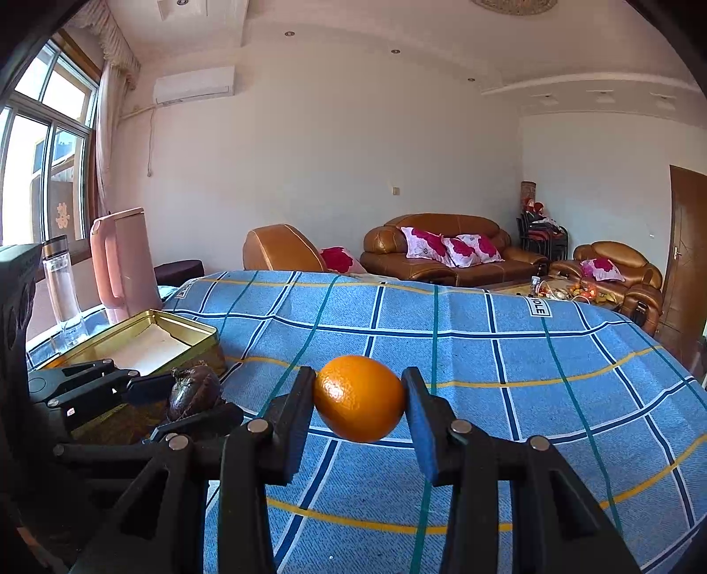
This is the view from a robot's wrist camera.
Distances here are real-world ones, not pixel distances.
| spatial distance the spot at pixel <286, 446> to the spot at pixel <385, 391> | 4.3 centimetres |
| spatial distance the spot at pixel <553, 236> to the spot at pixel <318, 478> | 393.5 centimetres |
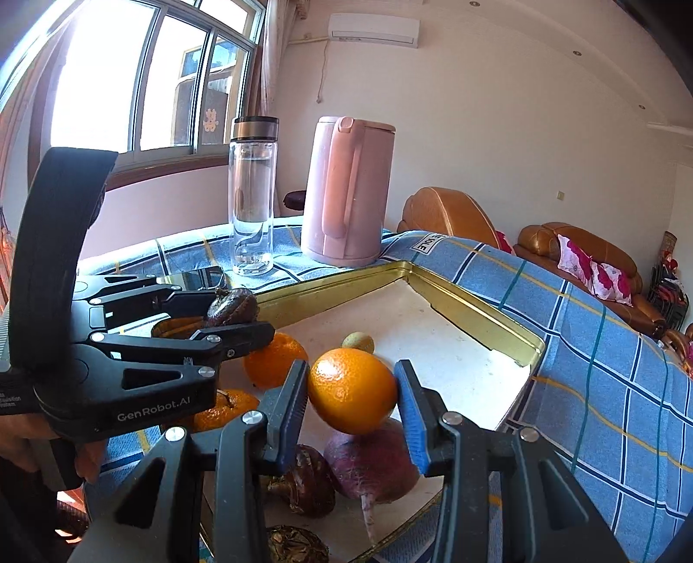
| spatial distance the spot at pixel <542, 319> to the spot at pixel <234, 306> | 35.1 centimetres |
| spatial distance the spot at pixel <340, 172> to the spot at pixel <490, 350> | 26.3 centimetres |
